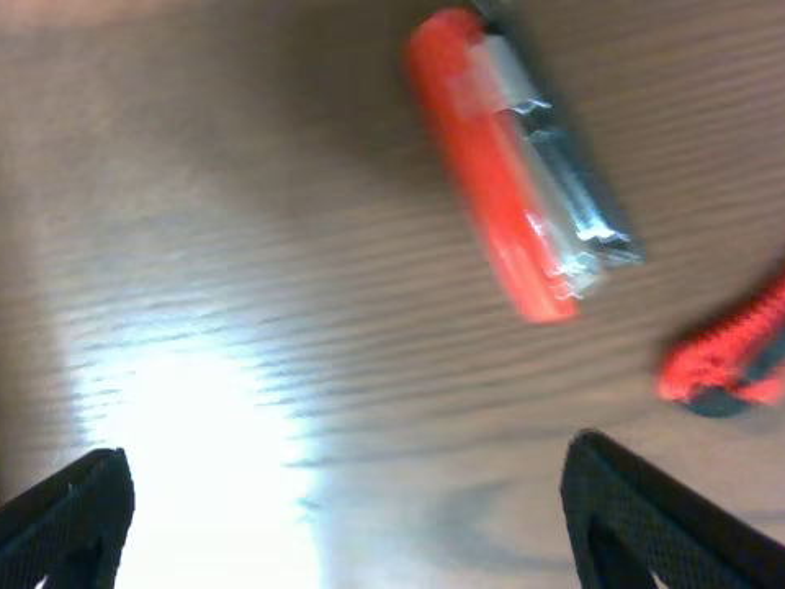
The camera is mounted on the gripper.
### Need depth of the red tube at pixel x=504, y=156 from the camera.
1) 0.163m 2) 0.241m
1

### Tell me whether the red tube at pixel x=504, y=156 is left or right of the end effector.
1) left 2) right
2

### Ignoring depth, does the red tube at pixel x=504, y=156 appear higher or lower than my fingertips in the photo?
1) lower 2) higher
2

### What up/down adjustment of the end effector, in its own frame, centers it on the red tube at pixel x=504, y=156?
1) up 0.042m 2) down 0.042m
1

